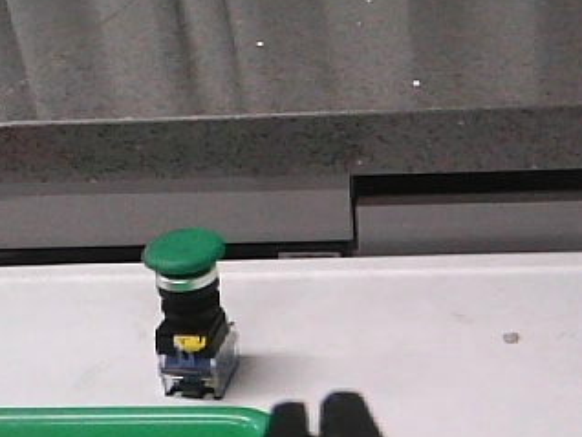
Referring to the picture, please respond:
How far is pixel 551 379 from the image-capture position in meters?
0.432

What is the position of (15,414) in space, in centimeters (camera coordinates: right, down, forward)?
(-12.0, 8.5, 39.8)

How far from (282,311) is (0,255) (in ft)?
0.668

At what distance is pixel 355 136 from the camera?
516 mm

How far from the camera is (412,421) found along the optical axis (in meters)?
0.413

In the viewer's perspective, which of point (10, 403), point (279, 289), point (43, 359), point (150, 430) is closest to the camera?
point (150, 430)

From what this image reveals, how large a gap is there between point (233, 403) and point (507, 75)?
0.263m

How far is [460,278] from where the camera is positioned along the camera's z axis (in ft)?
1.719

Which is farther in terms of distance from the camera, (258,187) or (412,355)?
(258,187)

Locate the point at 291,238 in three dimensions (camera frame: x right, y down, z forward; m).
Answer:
(0.001, 0.013, 0.572)

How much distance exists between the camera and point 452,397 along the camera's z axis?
1.400ft

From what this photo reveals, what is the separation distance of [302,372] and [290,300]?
7.1 centimetres

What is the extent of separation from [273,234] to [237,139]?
0.076 metres

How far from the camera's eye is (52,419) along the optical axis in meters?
0.393

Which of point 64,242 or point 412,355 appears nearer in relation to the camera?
point 412,355

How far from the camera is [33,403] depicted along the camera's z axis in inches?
17.71

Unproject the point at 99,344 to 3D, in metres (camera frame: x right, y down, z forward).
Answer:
(-0.104, 0.069, 0.494)

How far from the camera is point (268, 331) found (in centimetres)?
49.1

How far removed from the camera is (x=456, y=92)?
0.530 m

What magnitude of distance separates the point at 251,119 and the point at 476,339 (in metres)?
0.177

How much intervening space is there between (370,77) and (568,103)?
0.128 meters

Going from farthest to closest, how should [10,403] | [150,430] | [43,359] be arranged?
1. [43,359]
2. [10,403]
3. [150,430]
